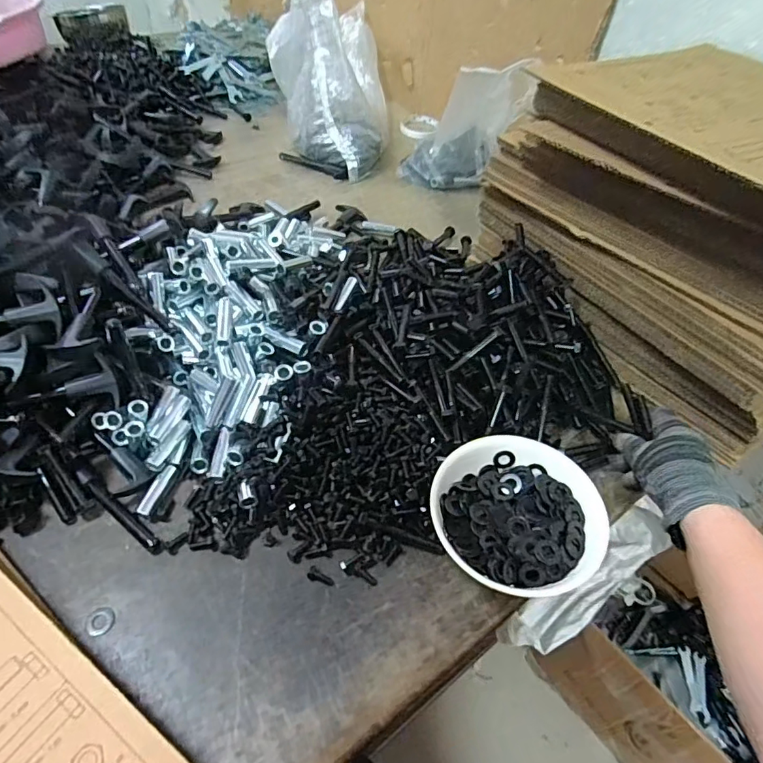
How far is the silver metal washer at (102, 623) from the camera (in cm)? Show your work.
Endpoints: (100, 607), (100, 636)
Physical size ≈ 2.2 cm
Size in pixels = 636 - 607 = 29 px
Focal length ≈ 520 px
Distance from the camera = focal length · physical size / size in pixels = 520 · 2.2 / 29 = 39.4 cm
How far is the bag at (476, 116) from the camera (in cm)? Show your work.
Endpoints: (522, 59), (440, 189)
Physical size ≈ 24.6 cm
Size in pixels = √((522 - 440)² + (189 - 59)²) = 154 px
Distance from the camera = focal length · physical size / size in pixels = 520 · 24.6 / 154 = 83.1 cm
